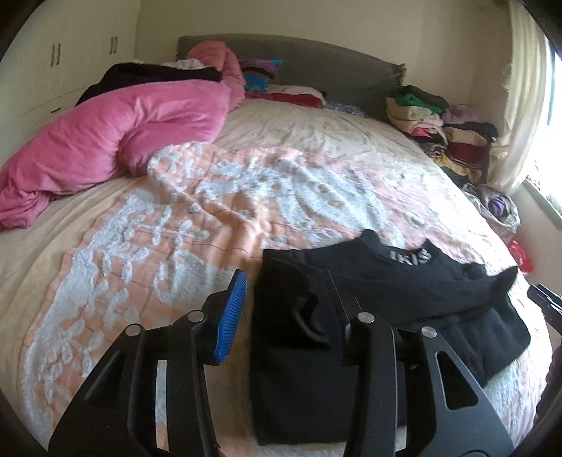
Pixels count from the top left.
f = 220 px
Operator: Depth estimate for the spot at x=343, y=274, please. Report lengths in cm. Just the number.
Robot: 23.4
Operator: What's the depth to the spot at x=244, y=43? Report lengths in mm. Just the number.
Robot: 1366
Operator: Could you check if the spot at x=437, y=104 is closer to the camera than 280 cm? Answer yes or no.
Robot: Yes.
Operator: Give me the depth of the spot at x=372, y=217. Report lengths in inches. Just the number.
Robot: 14.6
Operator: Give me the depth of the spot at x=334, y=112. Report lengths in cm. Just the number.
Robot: 135.7
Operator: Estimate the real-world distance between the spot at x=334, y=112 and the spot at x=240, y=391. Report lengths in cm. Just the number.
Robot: 158.6
